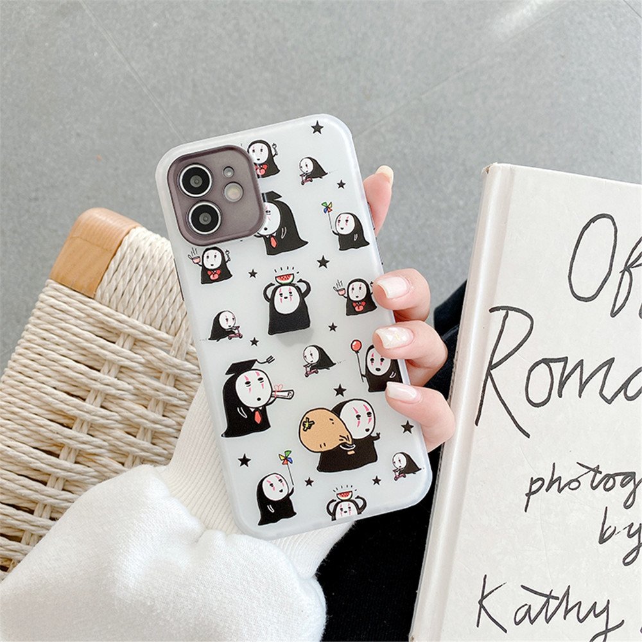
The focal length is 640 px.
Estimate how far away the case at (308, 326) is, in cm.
24.0
